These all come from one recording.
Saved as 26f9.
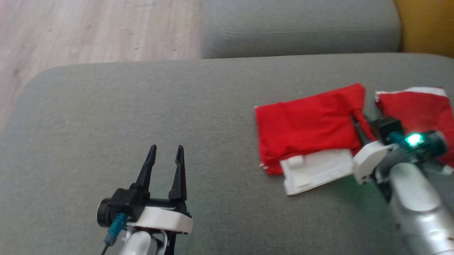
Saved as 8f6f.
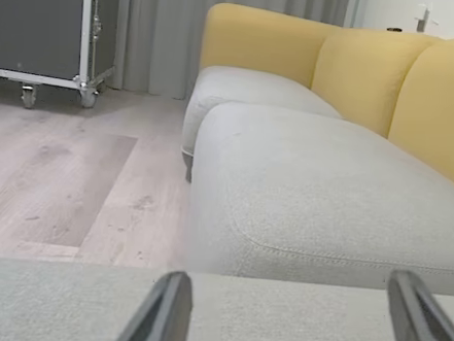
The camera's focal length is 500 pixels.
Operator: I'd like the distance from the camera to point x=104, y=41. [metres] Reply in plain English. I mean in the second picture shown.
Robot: Point x=104, y=41 is at a depth of 2.93 m.
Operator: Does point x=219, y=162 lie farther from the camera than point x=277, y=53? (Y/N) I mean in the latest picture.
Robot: N
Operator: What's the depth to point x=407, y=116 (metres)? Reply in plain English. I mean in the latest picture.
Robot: The depth of point x=407, y=116 is 1.57 m.
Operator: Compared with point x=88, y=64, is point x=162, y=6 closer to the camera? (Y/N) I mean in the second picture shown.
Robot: N
